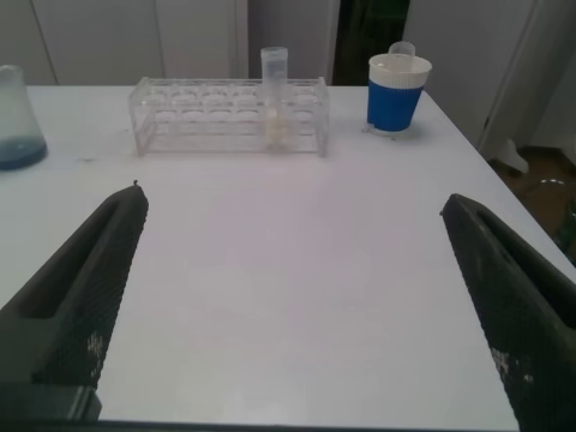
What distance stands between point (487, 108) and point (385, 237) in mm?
1455

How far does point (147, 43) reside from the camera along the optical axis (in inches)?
51.38

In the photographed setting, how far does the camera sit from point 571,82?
172.7 cm

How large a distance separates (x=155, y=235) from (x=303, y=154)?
0.217 meters

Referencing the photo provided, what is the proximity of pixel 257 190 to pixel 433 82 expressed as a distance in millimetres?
1391

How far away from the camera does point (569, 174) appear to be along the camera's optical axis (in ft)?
5.843

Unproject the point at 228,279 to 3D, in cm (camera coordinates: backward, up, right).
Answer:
(-33.0, -5.4, -5.1)

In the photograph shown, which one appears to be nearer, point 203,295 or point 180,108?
point 203,295

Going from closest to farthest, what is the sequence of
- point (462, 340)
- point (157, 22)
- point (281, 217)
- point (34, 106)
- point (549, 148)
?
point (462, 340)
point (281, 217)
point (34, 106)
point (157, 22)
point (549, 148)

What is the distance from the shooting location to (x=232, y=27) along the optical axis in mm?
1040

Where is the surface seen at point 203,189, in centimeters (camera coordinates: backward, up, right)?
(-43.0, 3.0, -9.5)

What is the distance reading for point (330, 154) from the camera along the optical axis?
499mm

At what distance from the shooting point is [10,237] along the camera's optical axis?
357 mm

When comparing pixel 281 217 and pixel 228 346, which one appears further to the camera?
pixel 281 217

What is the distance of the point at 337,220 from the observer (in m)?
0.396

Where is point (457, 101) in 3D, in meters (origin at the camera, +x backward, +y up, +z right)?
(-1.607, 0.459, 0.678)

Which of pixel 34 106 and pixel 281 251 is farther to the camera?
pixel 34 106

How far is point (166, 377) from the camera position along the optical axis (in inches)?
10.20

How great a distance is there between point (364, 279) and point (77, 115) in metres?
0.495

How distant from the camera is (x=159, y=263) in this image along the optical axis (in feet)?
1.117

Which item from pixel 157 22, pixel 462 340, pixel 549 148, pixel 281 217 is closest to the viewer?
pixel 462 340

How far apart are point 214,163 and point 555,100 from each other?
6.129 ft

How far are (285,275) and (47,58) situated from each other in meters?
1.427
